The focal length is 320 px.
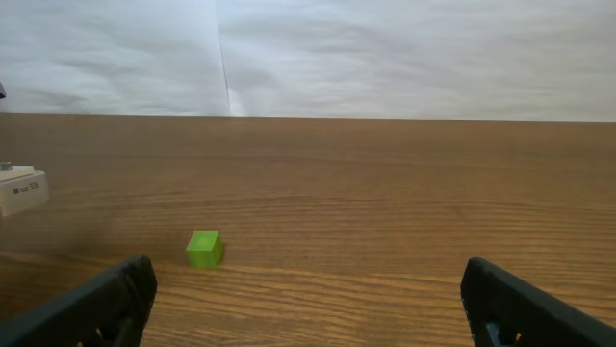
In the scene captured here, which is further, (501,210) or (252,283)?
(501,210)

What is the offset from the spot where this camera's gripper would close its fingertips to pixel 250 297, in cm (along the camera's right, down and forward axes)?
(-5.1, 8.0, 18.8)

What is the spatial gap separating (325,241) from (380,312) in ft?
0.318

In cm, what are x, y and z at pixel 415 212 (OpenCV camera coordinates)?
(13.1, 4.3, 38.0)

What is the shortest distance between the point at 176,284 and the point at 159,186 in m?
0.192

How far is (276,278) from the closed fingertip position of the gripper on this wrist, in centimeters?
21.8

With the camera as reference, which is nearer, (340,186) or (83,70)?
(340,186)

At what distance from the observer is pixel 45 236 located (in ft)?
1.198

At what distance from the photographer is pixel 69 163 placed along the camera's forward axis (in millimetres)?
511

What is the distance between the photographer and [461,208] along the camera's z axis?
384 millimetres

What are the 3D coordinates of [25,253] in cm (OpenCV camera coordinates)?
(-30.8, 8.3, 34.3)

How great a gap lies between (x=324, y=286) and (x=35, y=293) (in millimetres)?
274

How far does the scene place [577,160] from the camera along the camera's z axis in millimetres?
468

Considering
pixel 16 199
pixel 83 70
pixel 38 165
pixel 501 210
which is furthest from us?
pixel 83 70

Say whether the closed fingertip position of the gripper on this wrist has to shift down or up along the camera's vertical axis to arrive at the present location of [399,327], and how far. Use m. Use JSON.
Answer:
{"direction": "down", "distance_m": 0.093}

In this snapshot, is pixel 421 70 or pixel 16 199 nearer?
pixel 16 199

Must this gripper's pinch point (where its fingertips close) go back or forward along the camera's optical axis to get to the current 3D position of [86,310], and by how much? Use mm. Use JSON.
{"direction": "back", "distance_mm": 29}

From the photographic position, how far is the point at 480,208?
1.257ft

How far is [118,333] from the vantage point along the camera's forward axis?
86 mm

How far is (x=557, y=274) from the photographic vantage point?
298mm

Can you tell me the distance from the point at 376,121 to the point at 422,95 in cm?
9.6

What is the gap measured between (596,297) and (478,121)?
1.268ft

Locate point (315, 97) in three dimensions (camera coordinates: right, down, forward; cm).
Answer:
(1.7, -15.6, 62.3)

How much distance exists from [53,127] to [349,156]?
60.0 centimetres

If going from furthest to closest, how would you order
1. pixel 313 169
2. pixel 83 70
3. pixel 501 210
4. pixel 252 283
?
pixel 83 70
pixel 313 169
pixel 501 210
pixel 252 283

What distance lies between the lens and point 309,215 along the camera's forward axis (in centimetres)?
38.3

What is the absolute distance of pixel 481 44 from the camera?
536mm
